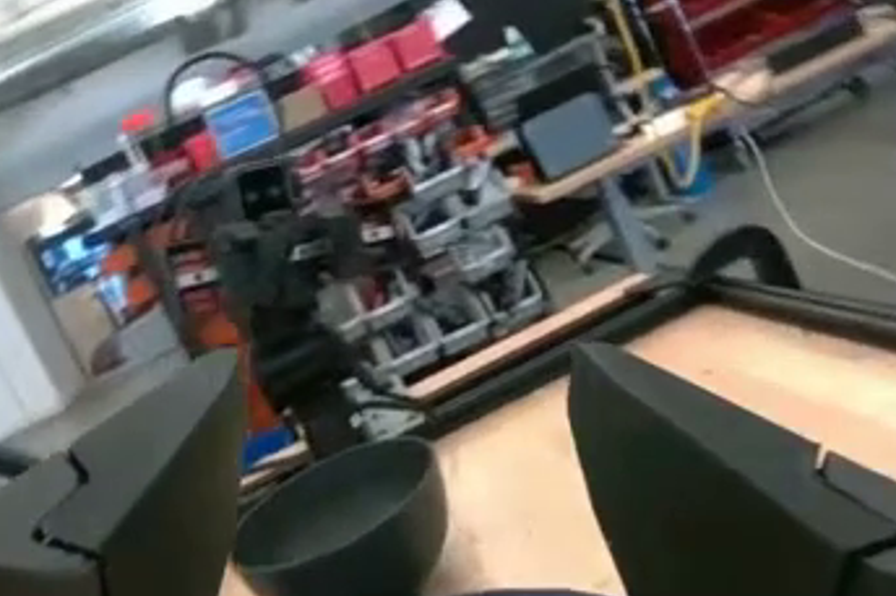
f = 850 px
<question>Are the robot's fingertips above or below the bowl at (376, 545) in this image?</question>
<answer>above</answer>
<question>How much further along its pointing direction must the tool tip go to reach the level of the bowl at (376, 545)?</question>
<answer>29.1 centimetres</answer>
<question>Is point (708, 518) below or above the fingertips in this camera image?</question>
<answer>below</answer>
